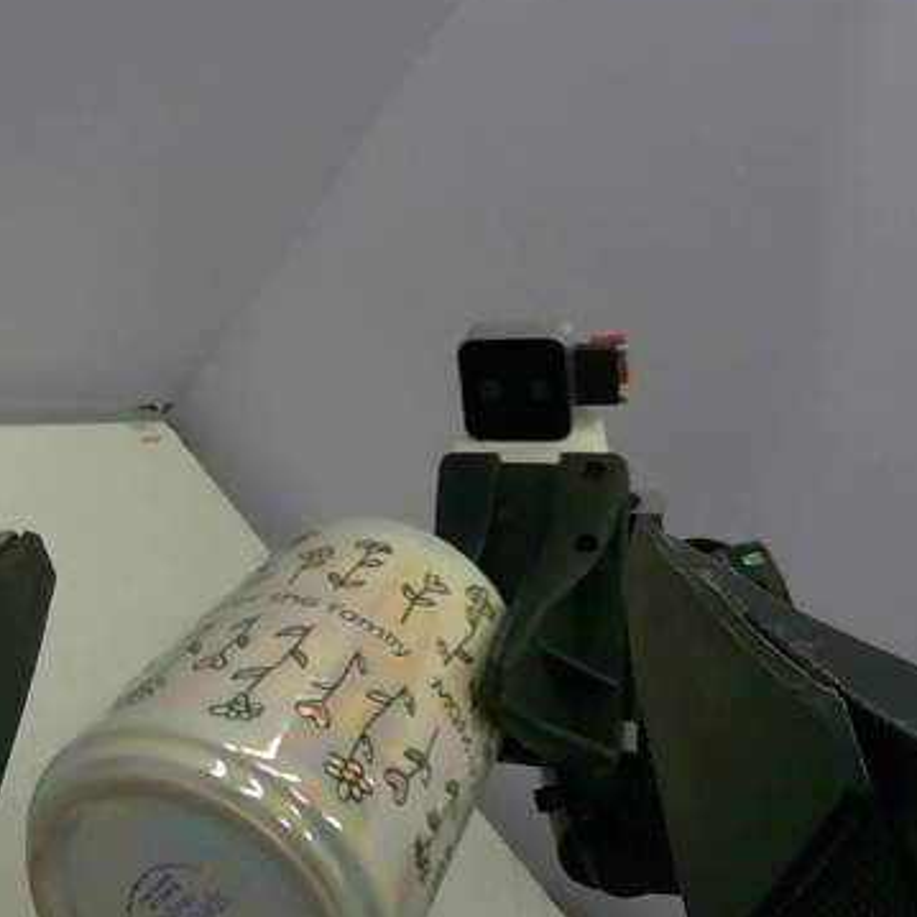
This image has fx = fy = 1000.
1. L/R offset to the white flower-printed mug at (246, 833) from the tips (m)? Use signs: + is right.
-0.016
